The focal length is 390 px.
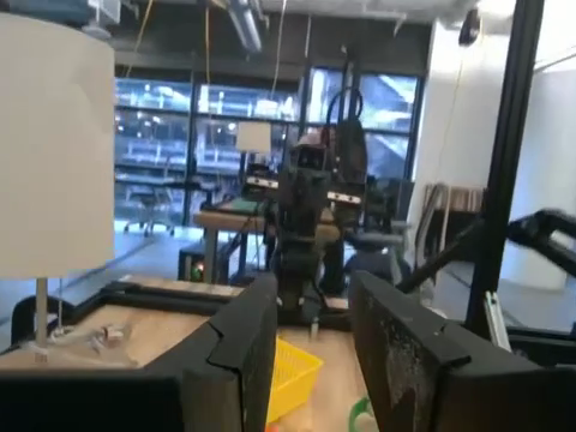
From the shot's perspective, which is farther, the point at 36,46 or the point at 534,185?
the point at 534,185

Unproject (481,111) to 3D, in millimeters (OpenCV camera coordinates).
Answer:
(1994, -1081, 4025)

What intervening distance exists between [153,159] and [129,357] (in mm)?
4107

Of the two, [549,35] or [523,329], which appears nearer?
[523,329]

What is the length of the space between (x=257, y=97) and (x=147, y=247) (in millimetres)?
2012

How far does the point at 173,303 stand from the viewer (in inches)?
30.37

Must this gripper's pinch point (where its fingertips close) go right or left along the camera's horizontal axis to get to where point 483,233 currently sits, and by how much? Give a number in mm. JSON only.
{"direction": "right", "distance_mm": 342}

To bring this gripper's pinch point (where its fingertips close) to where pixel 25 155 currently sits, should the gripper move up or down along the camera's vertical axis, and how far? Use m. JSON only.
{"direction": "up", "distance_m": 0.079}

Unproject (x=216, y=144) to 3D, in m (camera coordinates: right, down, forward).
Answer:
(-0.802, -0.799, 4.349)

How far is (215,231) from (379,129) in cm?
272.0

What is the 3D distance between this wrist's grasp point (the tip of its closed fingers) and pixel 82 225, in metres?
0.379

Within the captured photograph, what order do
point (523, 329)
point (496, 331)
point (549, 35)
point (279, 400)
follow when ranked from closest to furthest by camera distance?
point (279, 400) < point (496, 331) < point (523, 329) < point (549, 35)

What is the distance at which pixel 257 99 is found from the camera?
433.6 cm

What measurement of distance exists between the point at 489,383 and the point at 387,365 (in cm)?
3.2

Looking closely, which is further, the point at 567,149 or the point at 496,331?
the point at 567,149

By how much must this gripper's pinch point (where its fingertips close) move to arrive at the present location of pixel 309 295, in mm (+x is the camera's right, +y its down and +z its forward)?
(33, 139, 666)

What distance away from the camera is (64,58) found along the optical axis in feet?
1.214

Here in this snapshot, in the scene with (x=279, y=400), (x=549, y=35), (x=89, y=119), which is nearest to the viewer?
(x=89, y=119)

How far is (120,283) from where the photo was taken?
827mm

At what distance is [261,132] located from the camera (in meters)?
3.066

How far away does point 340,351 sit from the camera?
66.3 centimetres

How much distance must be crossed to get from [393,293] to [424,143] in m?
4.322

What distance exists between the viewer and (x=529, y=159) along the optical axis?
3.870 metres

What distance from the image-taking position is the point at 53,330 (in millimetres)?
569

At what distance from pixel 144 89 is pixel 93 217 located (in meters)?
4.387

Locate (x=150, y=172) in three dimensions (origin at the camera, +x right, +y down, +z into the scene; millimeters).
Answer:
(-1553, -494, 4358)

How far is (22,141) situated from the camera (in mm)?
366
